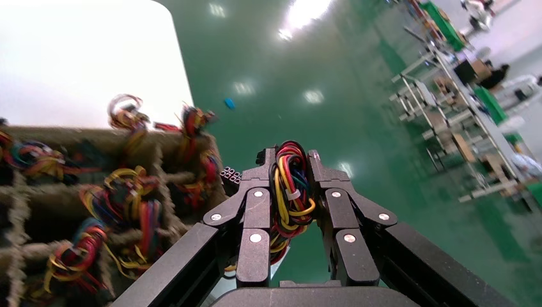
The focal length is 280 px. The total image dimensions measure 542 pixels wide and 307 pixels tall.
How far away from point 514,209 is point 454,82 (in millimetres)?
2757

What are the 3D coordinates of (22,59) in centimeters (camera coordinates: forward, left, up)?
(64.5, 58.5, 22.7)

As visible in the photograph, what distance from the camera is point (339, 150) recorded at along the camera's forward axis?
2.547 m

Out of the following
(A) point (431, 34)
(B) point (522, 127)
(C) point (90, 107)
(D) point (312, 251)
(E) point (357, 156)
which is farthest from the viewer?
(A) point (431, 34)

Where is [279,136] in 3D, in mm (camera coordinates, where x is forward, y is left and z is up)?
(2145, -51, 154)

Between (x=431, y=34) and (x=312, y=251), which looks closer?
(x=312, y=251)

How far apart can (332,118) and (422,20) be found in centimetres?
423.1

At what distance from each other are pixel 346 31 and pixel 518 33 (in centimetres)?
319.8

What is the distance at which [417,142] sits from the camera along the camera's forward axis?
3719 mm

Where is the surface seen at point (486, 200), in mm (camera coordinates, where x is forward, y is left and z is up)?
(4170, -3229, -664)

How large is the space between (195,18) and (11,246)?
220.6 cm

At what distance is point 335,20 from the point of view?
3.907 meters

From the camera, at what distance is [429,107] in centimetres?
375.2

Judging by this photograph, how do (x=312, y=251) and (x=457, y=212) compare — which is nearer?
(x=312, y=251)

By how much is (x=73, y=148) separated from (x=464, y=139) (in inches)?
166.32

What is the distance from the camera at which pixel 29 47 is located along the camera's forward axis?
66.6 cm

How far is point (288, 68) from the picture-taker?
263.4cm

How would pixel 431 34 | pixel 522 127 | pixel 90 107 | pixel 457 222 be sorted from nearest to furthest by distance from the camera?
pixel 90 107 → pixel 457 222 → pixel 522 127 → pixel 431 34

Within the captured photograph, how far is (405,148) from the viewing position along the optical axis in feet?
11.225

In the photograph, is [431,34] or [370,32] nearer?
[370,32]

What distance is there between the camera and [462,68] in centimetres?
395.7

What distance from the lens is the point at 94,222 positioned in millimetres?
350

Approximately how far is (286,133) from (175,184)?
5.724 feet
